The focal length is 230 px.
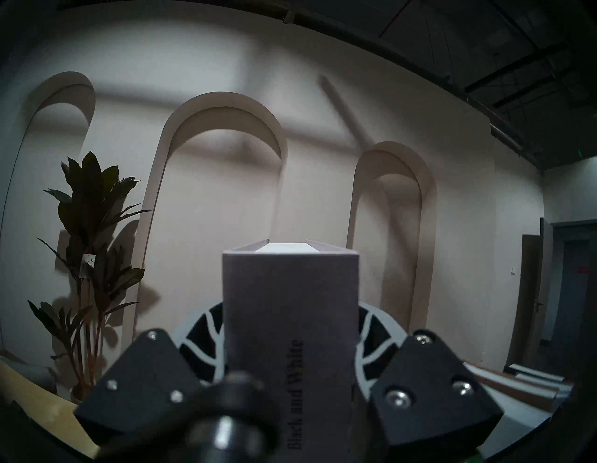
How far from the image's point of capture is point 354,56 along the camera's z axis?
5.526ft

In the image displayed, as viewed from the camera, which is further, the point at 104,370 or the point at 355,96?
the point at 355,96

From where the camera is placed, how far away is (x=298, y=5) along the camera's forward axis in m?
1.571

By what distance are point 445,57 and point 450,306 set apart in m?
3.947

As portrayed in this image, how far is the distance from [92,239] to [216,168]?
865 mm

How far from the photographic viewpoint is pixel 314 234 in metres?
1.478

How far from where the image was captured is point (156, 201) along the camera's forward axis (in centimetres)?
143.4

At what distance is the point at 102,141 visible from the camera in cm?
119.0

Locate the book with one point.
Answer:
[290,290]

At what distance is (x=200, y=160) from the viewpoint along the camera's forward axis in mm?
1525

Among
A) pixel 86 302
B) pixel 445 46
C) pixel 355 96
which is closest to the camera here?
pixel 86 302

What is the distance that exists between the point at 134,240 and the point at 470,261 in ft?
8.339

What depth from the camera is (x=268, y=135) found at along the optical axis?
1.655m

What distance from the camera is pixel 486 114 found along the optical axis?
7.100ft

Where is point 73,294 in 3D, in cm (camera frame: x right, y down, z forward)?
(-127.4, 37.9, 109.0)

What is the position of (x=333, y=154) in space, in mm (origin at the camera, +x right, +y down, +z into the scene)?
(287, -527, 1558)

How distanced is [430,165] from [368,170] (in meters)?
0.517

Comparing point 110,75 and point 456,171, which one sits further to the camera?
point 456,171
